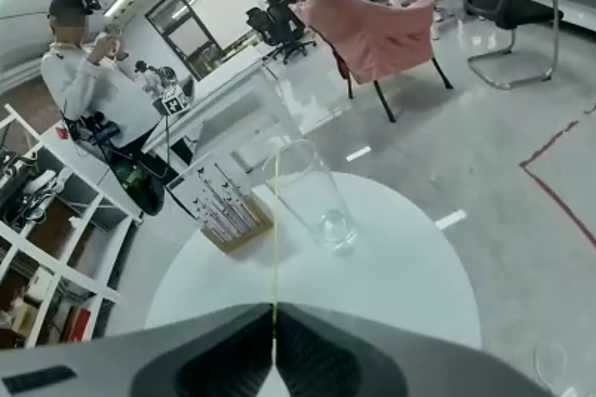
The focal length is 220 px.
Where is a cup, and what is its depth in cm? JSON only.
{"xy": [298, 177], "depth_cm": 20.1}
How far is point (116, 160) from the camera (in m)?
1.066
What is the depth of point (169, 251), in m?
1.785
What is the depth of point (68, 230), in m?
1.939
